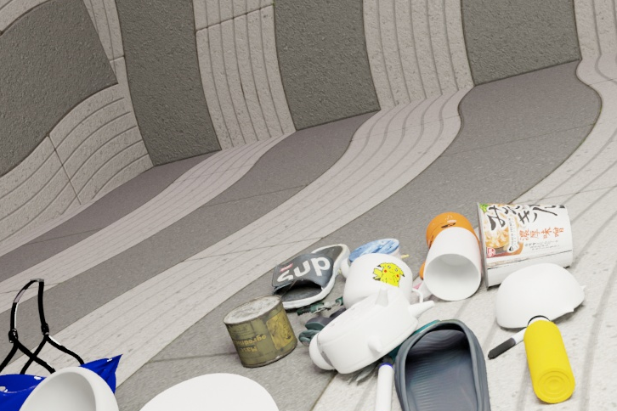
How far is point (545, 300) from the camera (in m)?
0.964
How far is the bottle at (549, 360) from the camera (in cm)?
85.6
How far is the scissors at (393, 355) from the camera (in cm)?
101.3
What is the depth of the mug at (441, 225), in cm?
123.5
